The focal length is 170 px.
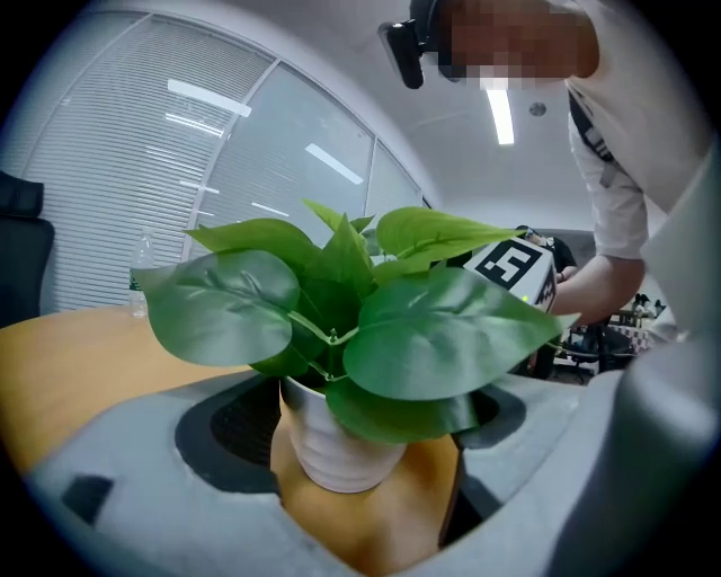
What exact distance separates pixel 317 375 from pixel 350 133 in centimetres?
176.4

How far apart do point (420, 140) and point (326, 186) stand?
2.150 metres

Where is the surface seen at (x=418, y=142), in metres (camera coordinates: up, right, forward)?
(2.210, 0.865, 2.114)

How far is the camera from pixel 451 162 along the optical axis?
2.326 metres

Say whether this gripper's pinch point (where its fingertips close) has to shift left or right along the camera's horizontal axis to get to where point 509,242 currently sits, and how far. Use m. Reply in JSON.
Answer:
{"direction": "right", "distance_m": 0.152}

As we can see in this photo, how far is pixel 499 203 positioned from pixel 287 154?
10.765ft

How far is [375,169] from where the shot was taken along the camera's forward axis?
1477 millimetres

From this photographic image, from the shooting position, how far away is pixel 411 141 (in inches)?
82.69

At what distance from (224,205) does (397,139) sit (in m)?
2.209

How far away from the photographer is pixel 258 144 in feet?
2.279

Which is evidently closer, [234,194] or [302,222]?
[234,194]

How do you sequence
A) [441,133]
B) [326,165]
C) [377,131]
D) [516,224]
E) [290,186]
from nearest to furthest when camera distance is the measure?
1. [290,186]
2. [326,165]
3. [377,131]
4. [441,133]
5. [516,224]

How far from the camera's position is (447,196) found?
3070mm

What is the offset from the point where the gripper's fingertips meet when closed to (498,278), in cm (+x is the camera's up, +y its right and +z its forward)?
(5.9, 12.2, 2.8)

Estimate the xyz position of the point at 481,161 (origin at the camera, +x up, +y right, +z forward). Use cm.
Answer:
(197.4, 190.0, 203.5)

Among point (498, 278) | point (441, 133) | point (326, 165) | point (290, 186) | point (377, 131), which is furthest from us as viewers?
point (441, 133)

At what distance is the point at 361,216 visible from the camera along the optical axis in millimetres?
1361

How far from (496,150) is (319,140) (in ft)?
8.396

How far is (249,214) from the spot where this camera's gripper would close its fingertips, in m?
0.949

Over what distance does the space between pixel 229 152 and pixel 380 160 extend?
1.403m

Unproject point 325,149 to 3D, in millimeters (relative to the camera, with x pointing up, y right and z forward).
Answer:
(980, -271, 1023)

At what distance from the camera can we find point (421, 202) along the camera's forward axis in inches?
93.32

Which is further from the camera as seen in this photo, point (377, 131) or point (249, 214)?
point (377, 131)

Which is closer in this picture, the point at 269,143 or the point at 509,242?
the point at 509,242

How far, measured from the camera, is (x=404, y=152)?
6.399 feet

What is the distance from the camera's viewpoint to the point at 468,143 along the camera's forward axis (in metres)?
1.841
